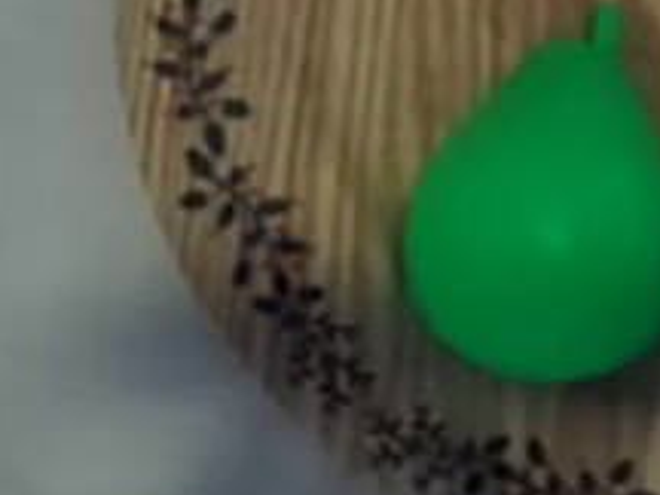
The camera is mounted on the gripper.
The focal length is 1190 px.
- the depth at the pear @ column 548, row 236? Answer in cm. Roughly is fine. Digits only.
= 26
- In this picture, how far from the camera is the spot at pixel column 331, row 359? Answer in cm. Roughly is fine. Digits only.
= 32
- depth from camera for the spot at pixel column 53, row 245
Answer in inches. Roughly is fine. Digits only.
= 14
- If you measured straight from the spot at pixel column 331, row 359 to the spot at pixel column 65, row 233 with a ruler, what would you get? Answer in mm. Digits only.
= 90
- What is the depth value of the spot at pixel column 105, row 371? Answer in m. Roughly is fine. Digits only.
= 0.35
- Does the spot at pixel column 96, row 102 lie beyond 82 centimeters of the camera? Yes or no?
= No
